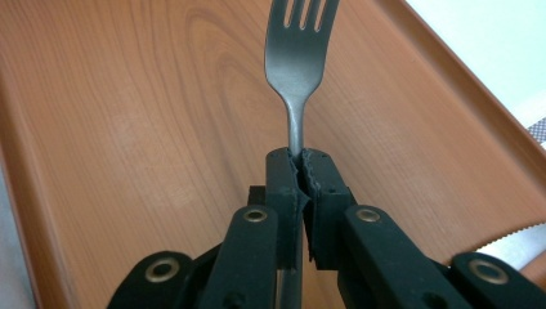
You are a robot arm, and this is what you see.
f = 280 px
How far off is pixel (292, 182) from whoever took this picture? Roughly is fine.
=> 84 millimetres
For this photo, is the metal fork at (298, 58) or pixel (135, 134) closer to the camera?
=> the metal fork at (298, 58)
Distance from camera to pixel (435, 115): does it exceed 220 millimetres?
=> nope
